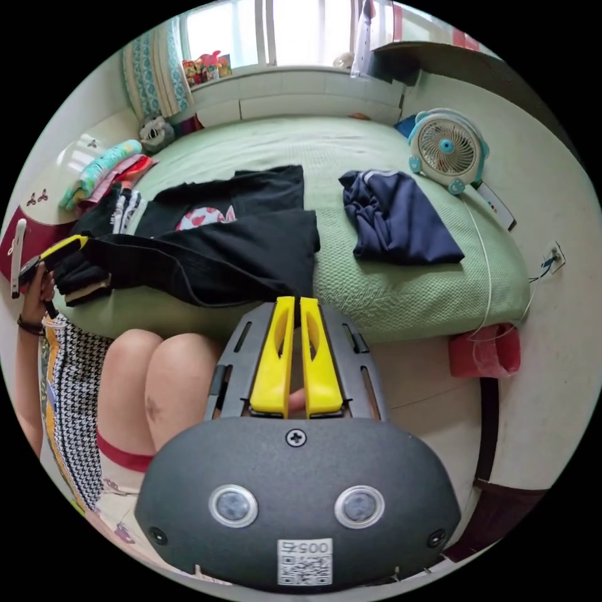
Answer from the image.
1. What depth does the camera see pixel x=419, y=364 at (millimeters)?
800 mm
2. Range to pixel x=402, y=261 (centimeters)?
31.9 cm
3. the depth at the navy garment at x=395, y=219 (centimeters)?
33.1 cm
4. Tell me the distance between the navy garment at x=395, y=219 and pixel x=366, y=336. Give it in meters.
0.264 m
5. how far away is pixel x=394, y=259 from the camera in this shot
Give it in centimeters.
32.0 cm
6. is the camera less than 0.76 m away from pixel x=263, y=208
yes
